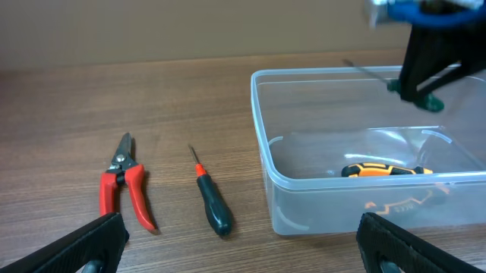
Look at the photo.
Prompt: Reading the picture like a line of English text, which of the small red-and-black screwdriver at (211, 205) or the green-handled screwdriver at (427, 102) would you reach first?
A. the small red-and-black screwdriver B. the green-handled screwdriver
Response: A

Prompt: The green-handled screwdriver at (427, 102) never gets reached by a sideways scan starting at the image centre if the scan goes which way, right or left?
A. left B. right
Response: A

